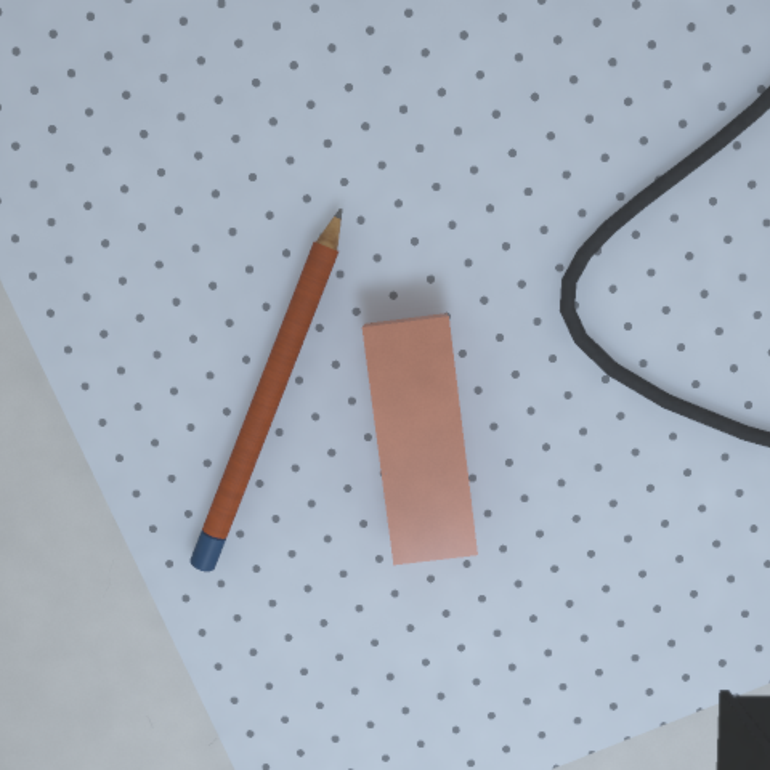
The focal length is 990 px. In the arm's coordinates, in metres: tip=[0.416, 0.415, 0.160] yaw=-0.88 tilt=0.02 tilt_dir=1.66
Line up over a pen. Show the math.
Pen: pixel (267, 397)
Where the gripper would land: (374, 415)
Offset right in the picture ≈ -0.040 m
Offset up in the picture ≈ 0.005 m
Picture right, in the arm's axes = (cos(yaw), sin(yaw)) = (cos(-0.88), sin(-0.88)) = (0.637, -0.771)
Picture up, in the arm's axes = (-sin(yaw), cos(yaw)) = (0.771, 0.637)
Move = offset right × picture right + offset up × picture up = -0.040 × (0.637, -0.771) + 0.005 × (0.771, 0.637) = (-0.022, 0.034) m
Target = tip + move = (0.416, 0.415) + (-0.022, 0.034) = (0.394, 0.449) m
Length of the move = √((-0.022)² + 0.034²) = 0.040 m
Lined up before moving (within 0.02 m)? 0.040 ≥ 0.02, so no
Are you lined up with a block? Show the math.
Block: pixel (421, 438)
Where the gripper would land: (374, 415)
Offset right in the picture ≈ 0.017 m
Offset up in the picture ≈ -0.009 m
Picture right, in the arm's axes = (cos(yaw), sin(yaw)) = (cos(-0.88), sin(-0.88)) = (0.637, -0.771)
Picture up, in the arm's axes = (-sin(yaw), cos(yaw)) = (0.771, 0.637)
Move = offset right × picture right + offset up × picture up = 0.017 × (0.637, -0.771) + (-0.009) × (0.771, 0.637) = (0.004, -0.019) m
Target = tip + move = (0.416, 0.415) + (0.004, -0.019) = (0.420, 0.396) m
Length of the move = √(0.004² + (-0.019)²) = 0.019 m
Lined up (within 0.02 m)? 0.019 < 0.02, so yes
